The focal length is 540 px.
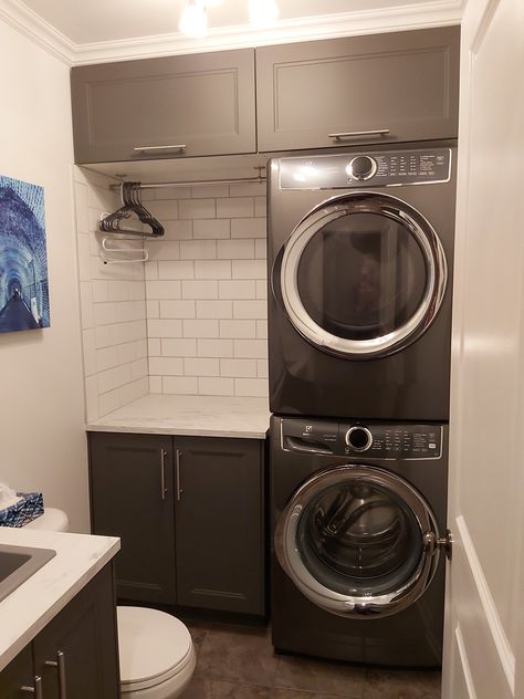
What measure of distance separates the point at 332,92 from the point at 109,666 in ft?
6.61

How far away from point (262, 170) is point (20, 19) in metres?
1.12

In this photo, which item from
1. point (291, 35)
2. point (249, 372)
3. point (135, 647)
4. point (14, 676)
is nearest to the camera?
point (14, 676)

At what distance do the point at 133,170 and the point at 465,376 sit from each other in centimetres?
192

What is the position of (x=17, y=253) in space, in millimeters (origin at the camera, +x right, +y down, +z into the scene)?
(-860, -336, 1911)

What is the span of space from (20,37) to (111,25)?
336 mm

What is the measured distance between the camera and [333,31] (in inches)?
80.7

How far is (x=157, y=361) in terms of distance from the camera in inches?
118

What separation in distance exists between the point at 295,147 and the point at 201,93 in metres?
0.44

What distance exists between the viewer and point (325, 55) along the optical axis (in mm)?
2049

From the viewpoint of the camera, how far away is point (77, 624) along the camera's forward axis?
1253mm

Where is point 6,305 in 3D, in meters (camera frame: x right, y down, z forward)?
(-0.87, -0.15, 1.86)

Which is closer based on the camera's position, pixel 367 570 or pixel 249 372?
pixel 367 570

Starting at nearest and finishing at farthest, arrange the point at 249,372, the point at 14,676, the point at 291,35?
the point at 14,676, the point at 291,35, the point at 249,372

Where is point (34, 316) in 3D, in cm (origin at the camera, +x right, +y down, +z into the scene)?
(-84, -12, 200)

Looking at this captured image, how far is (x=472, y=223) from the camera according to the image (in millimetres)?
1041

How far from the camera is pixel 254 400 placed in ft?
9.19

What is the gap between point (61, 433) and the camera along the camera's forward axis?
7.36ft

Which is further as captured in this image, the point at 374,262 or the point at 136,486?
the point at 136,486

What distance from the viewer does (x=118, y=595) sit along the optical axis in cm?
246

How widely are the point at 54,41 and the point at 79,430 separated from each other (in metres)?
1.58

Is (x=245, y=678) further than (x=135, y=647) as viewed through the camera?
Yes

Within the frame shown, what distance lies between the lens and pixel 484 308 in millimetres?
933
